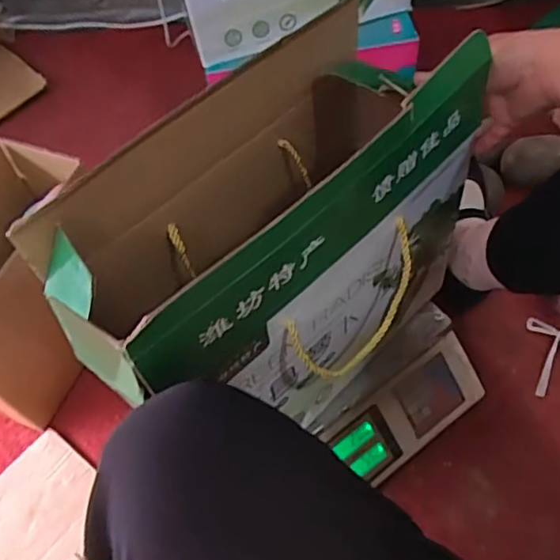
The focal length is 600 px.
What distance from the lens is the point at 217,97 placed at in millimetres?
460

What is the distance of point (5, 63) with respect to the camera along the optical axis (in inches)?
46.98

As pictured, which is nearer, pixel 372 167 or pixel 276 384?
pixel 372 167

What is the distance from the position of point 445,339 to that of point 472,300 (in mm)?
121

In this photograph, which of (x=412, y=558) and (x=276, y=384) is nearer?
(x=412, y=558)

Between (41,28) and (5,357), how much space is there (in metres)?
0.842

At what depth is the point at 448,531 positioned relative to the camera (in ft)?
2.192

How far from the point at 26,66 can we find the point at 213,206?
85.5 cm

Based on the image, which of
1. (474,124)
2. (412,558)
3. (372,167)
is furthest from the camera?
(474,124)

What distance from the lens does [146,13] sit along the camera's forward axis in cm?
118.3

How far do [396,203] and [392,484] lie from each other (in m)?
0.371

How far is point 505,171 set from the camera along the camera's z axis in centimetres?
89.0

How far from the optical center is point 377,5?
0.964 metres

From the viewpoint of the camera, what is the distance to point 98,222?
0.443 meters

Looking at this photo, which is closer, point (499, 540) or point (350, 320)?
point (350, 320)

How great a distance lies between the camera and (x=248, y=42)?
0.933 m

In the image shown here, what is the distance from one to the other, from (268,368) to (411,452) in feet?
1.016

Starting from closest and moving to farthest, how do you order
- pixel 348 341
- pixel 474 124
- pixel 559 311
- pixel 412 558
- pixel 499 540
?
pixel 412 558 → pixel 474 124 → pixel 348 341 → pixel 499 540 → pixel 559 311

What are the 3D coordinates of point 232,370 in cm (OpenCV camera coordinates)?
(-3.5, 6.6, 43.8)

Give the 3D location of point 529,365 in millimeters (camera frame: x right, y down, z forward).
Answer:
(321, 110, 769)

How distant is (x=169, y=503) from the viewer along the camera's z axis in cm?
30.2

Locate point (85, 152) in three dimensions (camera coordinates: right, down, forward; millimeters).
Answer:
(-354, -232, 1104)

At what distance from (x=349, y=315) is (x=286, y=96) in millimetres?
202
